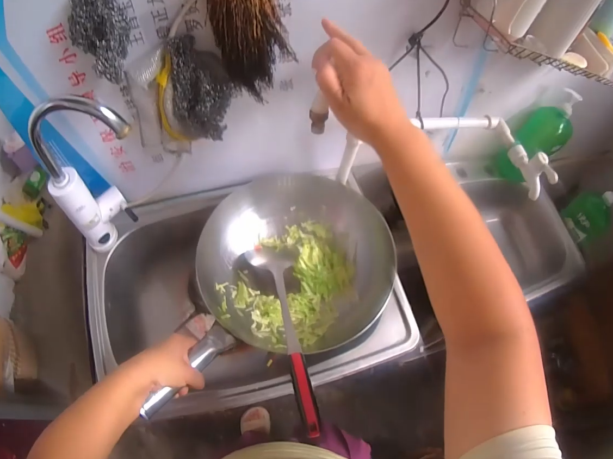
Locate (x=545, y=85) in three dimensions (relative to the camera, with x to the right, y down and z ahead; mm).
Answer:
(525, -311, 547)

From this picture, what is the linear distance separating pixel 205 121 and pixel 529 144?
70.7 cm

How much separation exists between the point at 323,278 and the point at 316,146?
248 mm

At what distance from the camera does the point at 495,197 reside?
2.483ft

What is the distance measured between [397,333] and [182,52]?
0.516m

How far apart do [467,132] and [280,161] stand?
44.8cm

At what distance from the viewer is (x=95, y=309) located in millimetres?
463

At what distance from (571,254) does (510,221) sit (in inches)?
7.68

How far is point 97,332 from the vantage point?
17.52 inches

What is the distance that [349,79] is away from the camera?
0.272 m

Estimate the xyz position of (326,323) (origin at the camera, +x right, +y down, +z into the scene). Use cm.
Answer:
(3.3, 15.5, 53.7)

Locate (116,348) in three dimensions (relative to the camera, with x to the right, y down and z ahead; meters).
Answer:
(-0.329, 0.209, 0.492)

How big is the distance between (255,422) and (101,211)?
3.226 feet

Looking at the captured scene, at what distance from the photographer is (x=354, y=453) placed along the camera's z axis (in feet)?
1.605

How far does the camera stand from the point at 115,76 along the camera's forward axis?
30.4cm

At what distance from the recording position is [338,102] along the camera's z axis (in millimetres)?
284

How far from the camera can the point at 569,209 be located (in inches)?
27.60

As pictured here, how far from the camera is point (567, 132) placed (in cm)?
57.9
